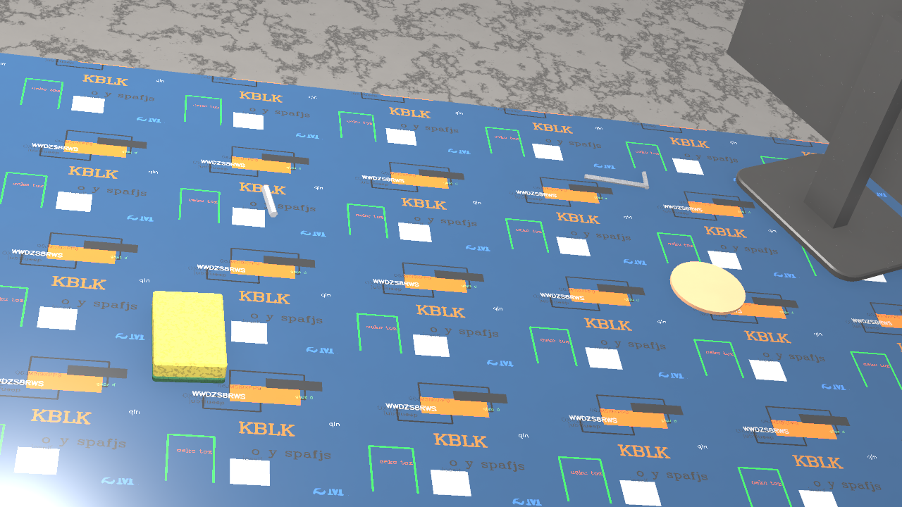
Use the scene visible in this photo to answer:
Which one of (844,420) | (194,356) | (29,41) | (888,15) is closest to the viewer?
(194,356)

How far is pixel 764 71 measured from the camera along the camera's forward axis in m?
1.866

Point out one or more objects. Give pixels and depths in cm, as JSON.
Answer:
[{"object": "coaster", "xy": [707, 288], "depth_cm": 164.5}, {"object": "hex key", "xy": [621, 181], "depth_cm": 177.6}]

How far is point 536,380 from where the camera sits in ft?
4.839

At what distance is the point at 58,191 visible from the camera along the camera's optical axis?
1555 millimetres

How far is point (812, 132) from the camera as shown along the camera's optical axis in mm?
3708

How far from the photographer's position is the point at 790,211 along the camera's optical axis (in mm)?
1790

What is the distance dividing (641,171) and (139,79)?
620mm

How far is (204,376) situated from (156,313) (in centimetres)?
8.3

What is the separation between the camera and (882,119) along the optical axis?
168.1 cm

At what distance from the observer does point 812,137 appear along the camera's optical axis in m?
3.686

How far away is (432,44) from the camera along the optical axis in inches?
144.30

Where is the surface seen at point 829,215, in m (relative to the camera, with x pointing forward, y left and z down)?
(1.779, -0.460, -0.046)

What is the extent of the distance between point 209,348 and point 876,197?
91.6 cm

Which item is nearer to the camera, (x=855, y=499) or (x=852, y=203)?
(x=855, y=499)

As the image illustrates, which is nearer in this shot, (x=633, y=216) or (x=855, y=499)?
(x=855, y=499)

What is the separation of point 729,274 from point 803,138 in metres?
2.102

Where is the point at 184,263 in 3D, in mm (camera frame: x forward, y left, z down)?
(1506, 274, 10)
